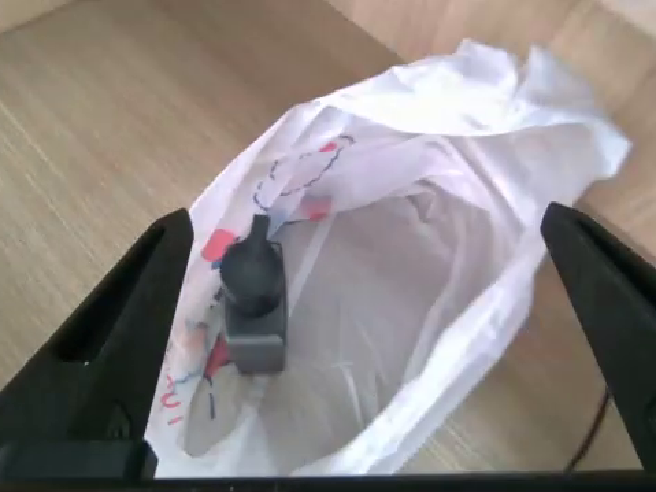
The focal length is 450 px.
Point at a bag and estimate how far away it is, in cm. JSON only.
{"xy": [406, 174], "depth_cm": 38.1}
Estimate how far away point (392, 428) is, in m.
0.256
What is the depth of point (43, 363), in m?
0.075
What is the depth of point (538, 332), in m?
0.365
